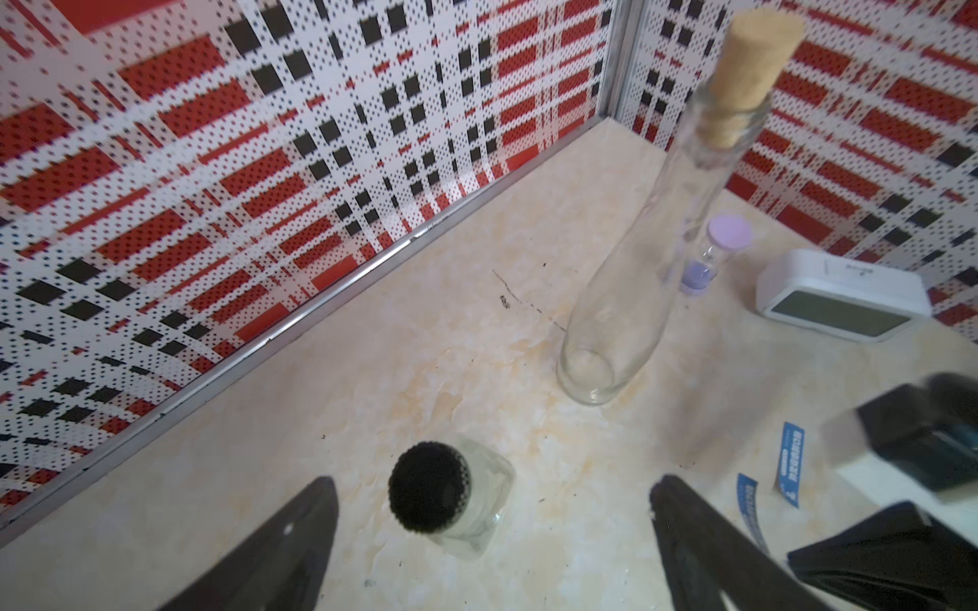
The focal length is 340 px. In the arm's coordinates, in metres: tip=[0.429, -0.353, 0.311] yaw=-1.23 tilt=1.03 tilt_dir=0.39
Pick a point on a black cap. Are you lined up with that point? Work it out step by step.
Black cap: at (429, 492)
Going straight down, the gripper lands at: (518, 520)
Gap right in the image ≈ -0.024 m
Gap up in the image ≈ 0.003 m
Image right, in the arm's axes = (cos(yaw), sin(yaw)) = (cos(-1.23), sin(-1.23)) = (0.334, -0.942)
Image up, in the arm's axes = (-sin(yaw), cos(yaw)) = (0.942, 0.334)
Move = gap right × image right + gap up × image up = -0.024 × (0.334, -0.942) + 0.003 × (0.942, 0.334) = (-0.005, 0.024) m
Target = tip + move = (0.429, -0.353) + (-0.005, 0.024) = (0.424, -0.329) m
Distance to move = √((-0.005)² + 0.024²) = 0.025 m
Lined up (within 0.02 m)? 0.025 ≥ 0.02, so no
